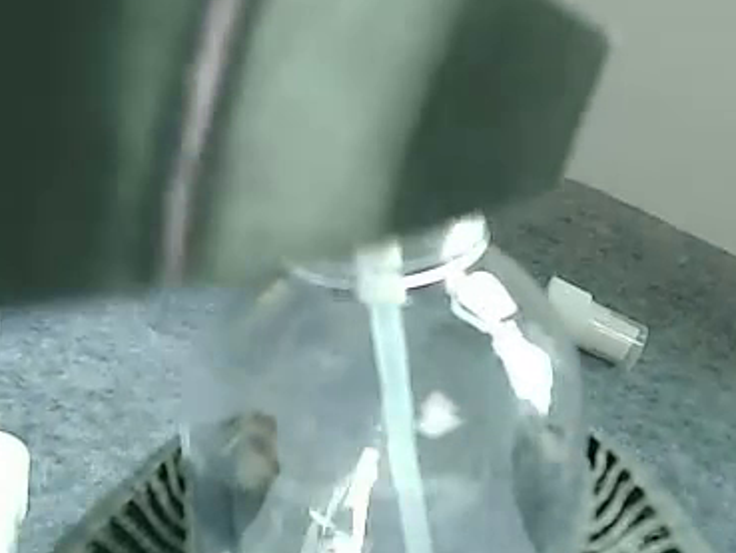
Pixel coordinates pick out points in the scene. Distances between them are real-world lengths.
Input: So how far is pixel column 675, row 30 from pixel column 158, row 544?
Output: 38.0 cm
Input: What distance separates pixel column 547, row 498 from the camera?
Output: 9.9 cm
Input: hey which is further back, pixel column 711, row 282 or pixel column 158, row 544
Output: pixel column 711, row 282
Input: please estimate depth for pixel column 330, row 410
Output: 9.3 cm
